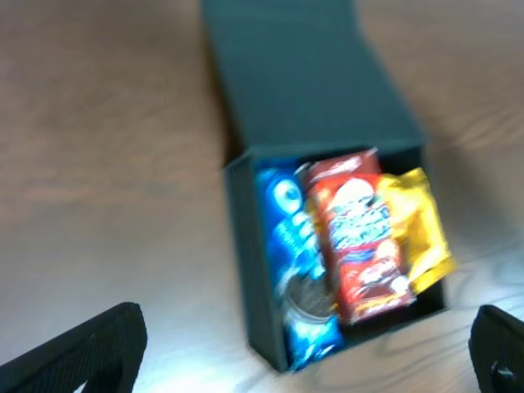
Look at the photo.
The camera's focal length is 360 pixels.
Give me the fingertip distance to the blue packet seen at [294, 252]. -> 203 mm
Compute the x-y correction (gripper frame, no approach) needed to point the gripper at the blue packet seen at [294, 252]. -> left 9 mm; down 101 mm
